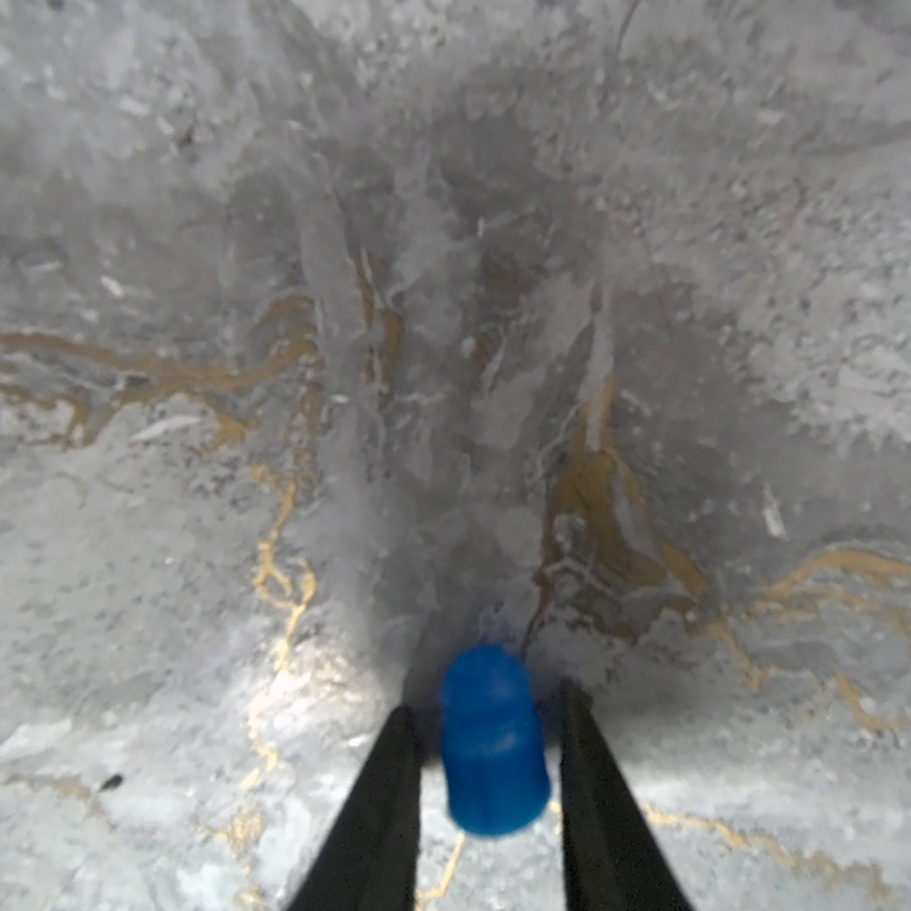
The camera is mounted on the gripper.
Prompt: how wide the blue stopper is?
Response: 1.5 centimetres

